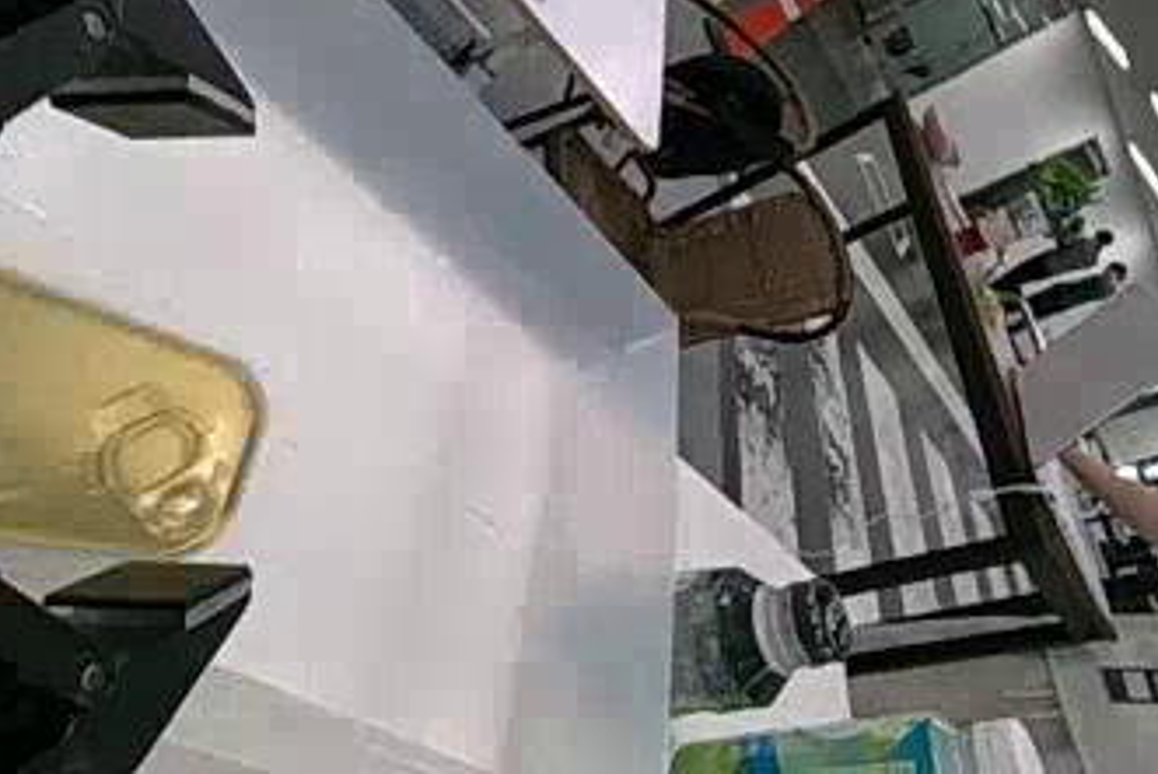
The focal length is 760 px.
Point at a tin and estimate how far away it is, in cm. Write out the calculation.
Pixel: (113, 422)
Edge pixels: (97, 552), (113, 311)
Size in pixels = √((113 - 97)² + (552 - 311)²) = 242 px
Actual size ≈ 7.9 cm
Depth = focal length × actual size / size in pixels = 760 × 7.9 / 242 = 24.8 cm
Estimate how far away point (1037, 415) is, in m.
1.227
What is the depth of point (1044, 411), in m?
1.216
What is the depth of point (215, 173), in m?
0.320
